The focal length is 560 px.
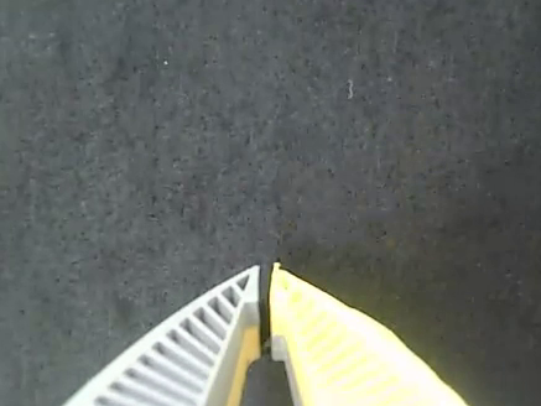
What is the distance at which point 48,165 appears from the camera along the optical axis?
0.463 feet

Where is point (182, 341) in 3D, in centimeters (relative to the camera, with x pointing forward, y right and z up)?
(10.1, -1.5, -2.4)

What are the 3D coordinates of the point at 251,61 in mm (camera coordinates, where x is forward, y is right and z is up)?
(138, -5, 35)

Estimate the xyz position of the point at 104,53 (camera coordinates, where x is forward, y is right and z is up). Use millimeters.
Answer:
(141, -41, 37)

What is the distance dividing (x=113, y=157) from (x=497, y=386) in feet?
0.347

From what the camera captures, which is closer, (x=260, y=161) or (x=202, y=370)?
(x=202, y=370)

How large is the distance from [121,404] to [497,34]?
11.5cm

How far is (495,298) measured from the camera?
131 millimetres

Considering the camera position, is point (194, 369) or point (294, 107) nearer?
point (194, 369)

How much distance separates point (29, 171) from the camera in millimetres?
141

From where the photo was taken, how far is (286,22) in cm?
13.8

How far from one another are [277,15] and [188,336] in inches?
3.18

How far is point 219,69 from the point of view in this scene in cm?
13.9

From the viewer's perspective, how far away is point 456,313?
5.16 inches

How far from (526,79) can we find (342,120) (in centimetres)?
4.5

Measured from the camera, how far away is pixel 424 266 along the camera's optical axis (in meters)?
0.132

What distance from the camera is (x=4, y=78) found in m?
0.143

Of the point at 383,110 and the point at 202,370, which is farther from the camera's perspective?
the point at 383,110

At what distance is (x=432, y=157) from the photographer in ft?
0.437

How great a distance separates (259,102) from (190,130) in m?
0.018
